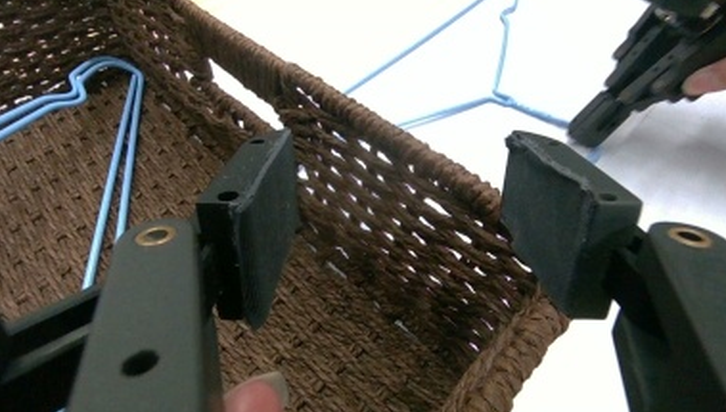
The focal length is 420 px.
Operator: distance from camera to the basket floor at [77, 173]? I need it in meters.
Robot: From the viewpoint of this photo, the basket floor at [77, 173] is 0.290 m away.
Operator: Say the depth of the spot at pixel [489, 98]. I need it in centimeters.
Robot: The range from the camera to the spot at pixel [489, 98] is 35.9 cm.
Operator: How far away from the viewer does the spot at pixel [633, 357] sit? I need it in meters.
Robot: The distance between the lens and the spot at pixel [633, 357] is 0.071 m.
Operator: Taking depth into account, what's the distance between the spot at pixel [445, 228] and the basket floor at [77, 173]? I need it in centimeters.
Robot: Measured in 3D, the distance from the spot at pixel [445, 228] to the basket floor at [77, 173] is 26.5 cm.
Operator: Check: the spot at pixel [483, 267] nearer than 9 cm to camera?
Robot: No.
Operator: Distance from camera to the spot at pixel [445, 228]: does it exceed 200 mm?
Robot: No.
